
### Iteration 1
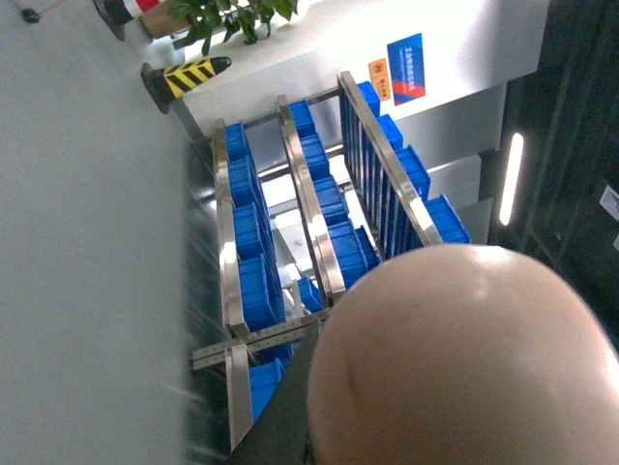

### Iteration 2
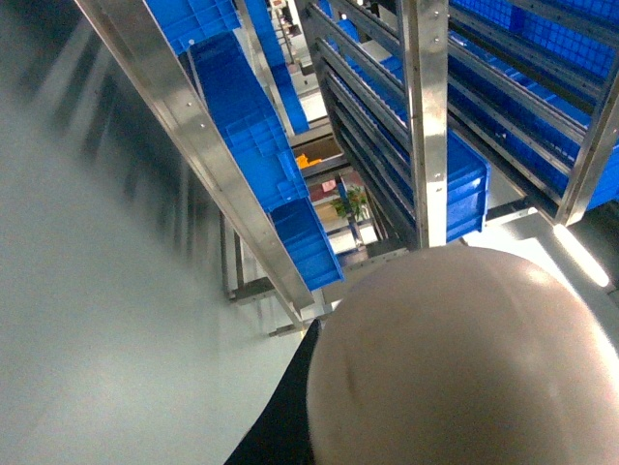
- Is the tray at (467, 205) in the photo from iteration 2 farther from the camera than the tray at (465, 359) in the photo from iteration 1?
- yes
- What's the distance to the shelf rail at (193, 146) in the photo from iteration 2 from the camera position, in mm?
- roughly 910 mm
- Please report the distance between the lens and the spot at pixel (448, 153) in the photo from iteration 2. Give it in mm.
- roughly 1278 mm
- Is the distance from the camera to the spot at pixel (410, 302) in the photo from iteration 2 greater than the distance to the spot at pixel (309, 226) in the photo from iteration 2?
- no
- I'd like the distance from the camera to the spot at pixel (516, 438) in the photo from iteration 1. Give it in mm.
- roughly 65 mm
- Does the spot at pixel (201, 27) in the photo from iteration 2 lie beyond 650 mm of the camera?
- yes
